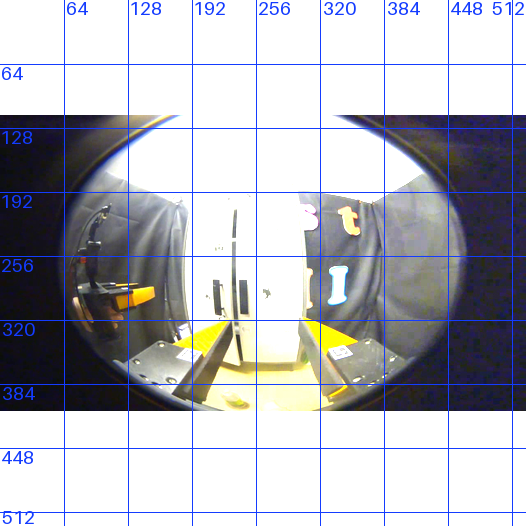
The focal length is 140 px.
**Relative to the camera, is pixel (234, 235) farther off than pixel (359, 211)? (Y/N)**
N

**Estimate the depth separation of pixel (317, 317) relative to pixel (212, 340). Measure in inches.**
29.2

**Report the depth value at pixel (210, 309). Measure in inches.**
19.3

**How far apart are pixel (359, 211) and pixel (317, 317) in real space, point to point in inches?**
41.5

